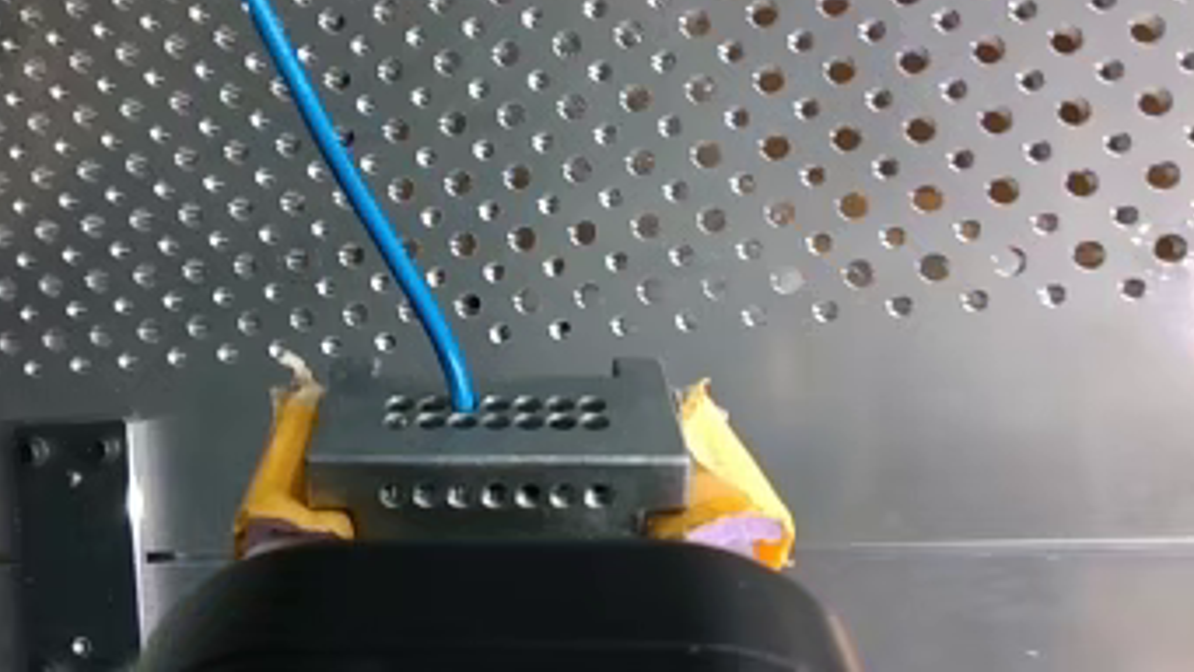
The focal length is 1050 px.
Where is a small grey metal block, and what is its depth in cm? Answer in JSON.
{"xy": [547, 467], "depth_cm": 10.5}
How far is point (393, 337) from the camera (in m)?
0.352
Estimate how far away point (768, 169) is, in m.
0.318
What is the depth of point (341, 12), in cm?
35.7
